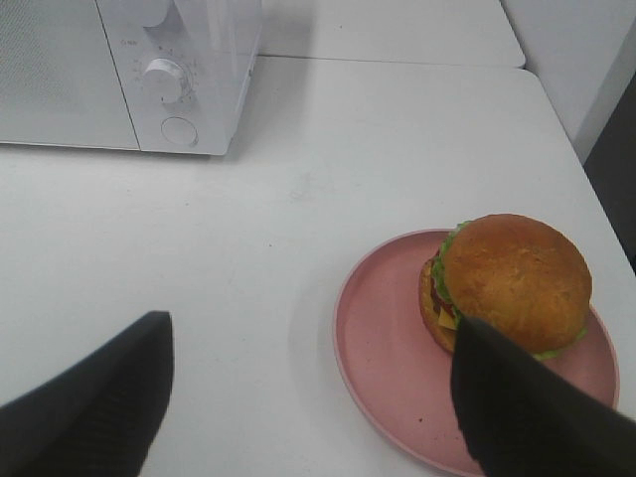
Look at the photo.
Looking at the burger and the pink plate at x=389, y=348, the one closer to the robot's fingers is the burger.
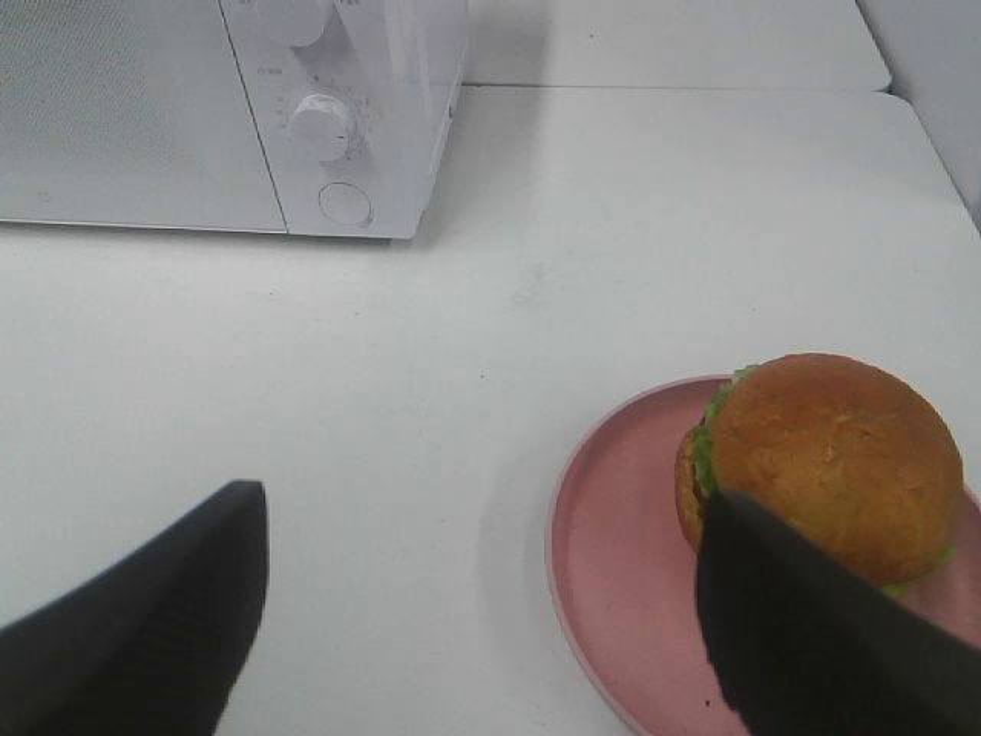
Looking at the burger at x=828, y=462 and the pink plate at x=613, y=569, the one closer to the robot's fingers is the burger.
